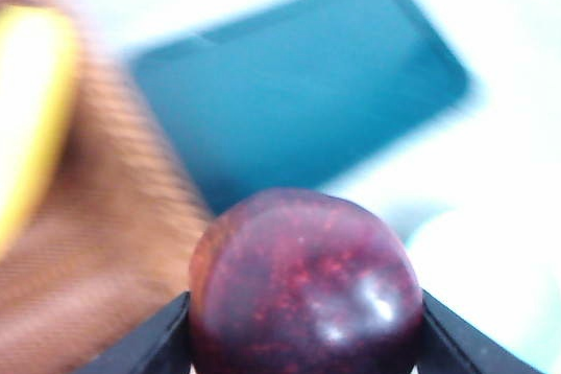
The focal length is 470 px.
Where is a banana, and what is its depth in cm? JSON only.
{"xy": [22, 65], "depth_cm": 26.2}
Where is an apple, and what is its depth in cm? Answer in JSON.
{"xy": [305, 316], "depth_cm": 9.3}
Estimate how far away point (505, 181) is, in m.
0.39
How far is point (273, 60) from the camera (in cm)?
37.2
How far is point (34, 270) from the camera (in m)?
0.28
